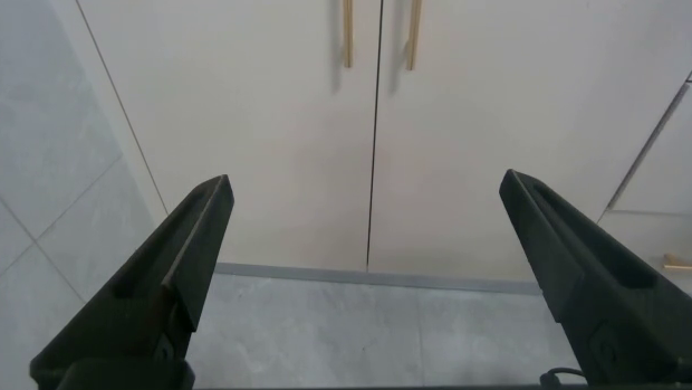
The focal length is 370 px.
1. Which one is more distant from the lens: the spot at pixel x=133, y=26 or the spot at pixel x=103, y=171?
The spot at pixel x=103, y=171
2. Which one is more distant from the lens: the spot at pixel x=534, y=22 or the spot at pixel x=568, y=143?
The spot at pixel x=568, y=143
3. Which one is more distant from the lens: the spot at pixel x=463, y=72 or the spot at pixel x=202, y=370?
The spot at pixel x=202, y=370
